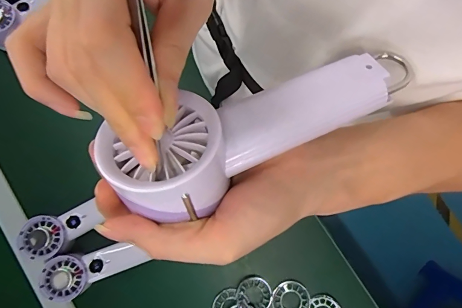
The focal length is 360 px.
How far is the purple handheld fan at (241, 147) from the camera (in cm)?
20.8
